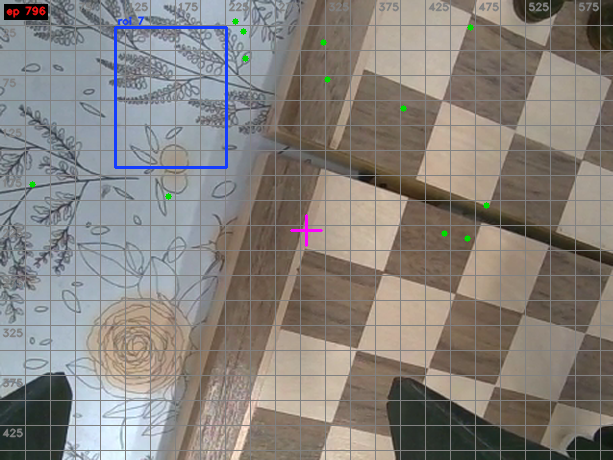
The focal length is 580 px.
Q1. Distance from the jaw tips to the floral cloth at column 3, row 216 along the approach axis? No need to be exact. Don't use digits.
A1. eight centimetres

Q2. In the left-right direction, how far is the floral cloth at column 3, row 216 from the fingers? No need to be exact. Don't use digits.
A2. eight centimetres left

